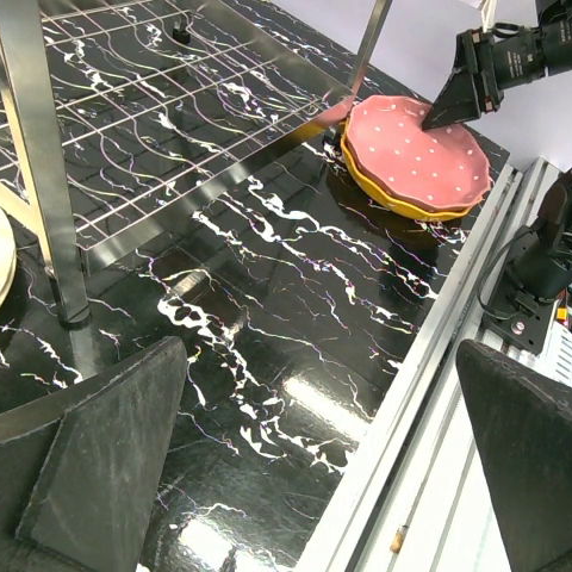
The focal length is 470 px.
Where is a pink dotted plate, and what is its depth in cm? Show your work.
Location: (433, 169)
Endpoints: (350, 113), (481, 196)
Size in the image = √((481 - 350)² + (196 - 113)²) = 155 px
Real size ≈ 19.4 cm
Distance from the camera = focal length · real size / size in the image = 470 · 19.4 / 155 = 58.8 cm
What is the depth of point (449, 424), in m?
0.413
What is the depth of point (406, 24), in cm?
72.6
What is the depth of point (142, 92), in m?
0.534
